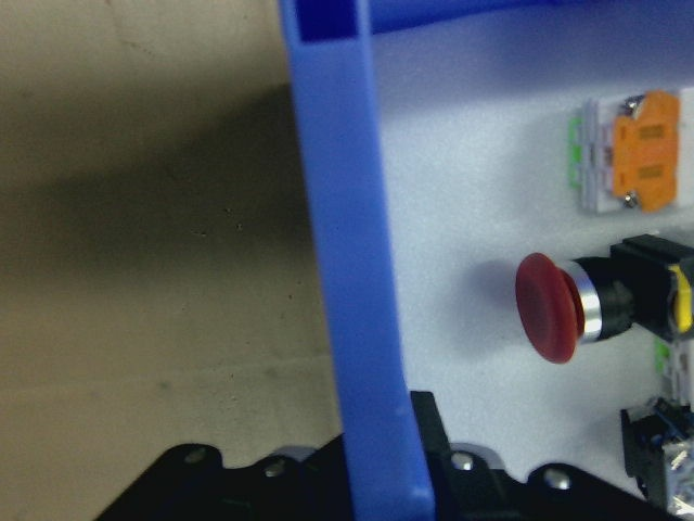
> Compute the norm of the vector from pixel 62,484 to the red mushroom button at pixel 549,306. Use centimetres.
27.4 cm
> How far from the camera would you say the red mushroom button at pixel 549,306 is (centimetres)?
19.5 cm
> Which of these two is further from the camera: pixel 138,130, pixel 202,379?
pixel 202,379
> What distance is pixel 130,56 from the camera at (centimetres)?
21.8 cm
